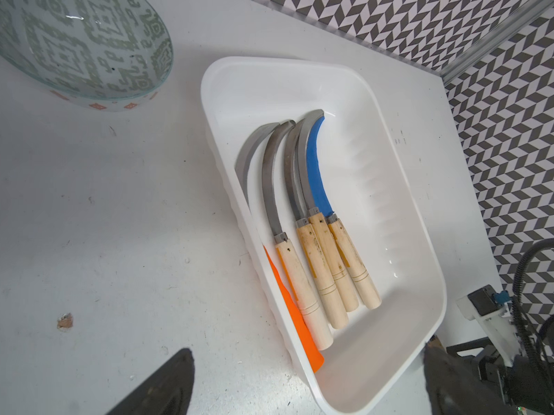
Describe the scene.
A white plastic tray sits on a pale surface, holding several curved sickle-like blades with light wooden handles, along with something blue and something orange. A patterned green bowl is at the upper left, and a black, white and grey geometric pattern covers the area at the upper right. Dark gripper parts and cables show along the bottom and right edges.
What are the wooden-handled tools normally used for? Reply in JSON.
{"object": "sickle-like curved blades", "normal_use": "cutting grass, crops or other plants"}
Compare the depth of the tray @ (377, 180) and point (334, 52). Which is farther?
Of the tray @ (377, 180) and point (334, 52), the more distant from the viewpoint is point (334, 52).
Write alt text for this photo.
Curved blades with wooden handles lie in a white tray beside a patterned bowl.
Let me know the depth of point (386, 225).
The distance from the camera to point (386, 225) is 36.7 centimeters.
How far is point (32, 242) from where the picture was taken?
Relative to the camera, point (32, 242) sits at a depth of 20.2 centimeters.
